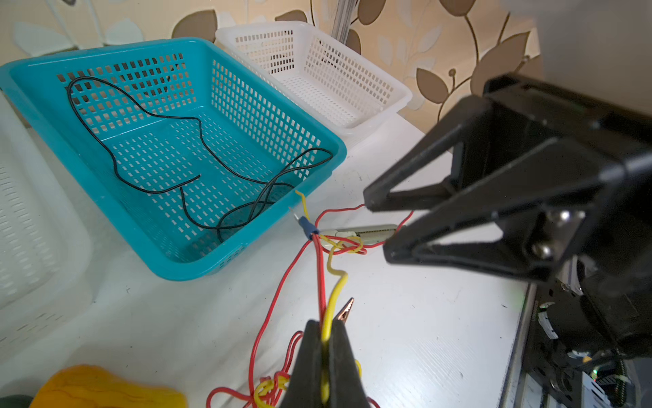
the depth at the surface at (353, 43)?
Close to 71.4 cm.
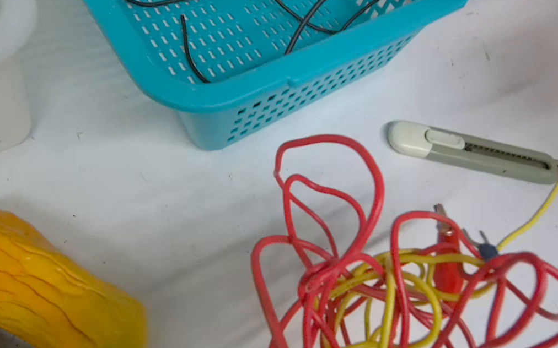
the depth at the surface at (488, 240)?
Close to 27.5 cm.
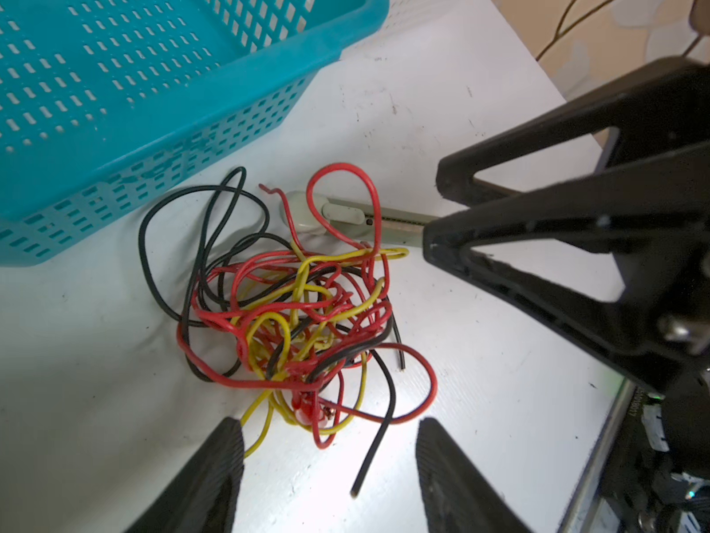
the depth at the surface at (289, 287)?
Close to 15.7 cm.
